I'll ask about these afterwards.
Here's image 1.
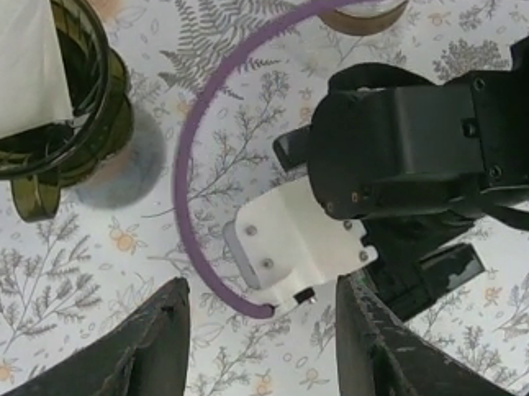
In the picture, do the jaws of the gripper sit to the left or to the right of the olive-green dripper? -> Right
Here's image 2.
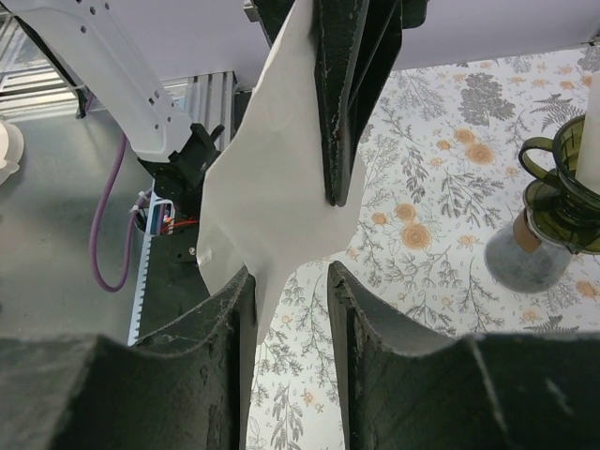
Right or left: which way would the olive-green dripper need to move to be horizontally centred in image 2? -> Left
